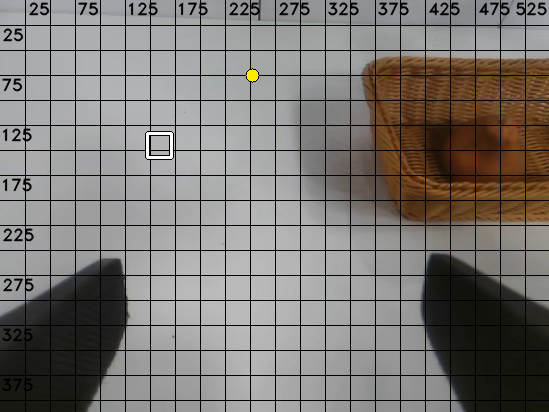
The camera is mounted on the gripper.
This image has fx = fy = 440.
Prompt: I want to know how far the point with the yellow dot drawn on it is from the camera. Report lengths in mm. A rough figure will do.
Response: 595

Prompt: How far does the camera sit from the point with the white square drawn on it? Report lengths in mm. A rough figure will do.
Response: 502

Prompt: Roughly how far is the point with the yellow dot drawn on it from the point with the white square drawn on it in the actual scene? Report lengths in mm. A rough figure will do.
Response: 171

